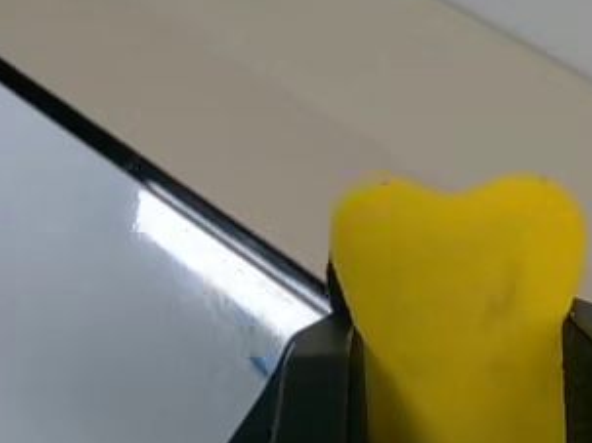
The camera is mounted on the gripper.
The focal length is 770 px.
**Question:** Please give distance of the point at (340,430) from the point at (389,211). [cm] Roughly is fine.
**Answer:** Somewhere around 3 centimeters.

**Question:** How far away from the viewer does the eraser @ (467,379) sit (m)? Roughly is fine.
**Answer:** Roughly 0.09 meters from the viewpoint.

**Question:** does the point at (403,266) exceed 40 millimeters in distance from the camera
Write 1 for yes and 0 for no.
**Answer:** 1

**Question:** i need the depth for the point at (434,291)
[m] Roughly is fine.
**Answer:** 0.09 meters, roughly.

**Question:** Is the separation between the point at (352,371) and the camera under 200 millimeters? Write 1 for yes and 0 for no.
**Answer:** 1

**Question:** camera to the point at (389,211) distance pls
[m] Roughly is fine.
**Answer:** I'd estimate 0.09 meters.

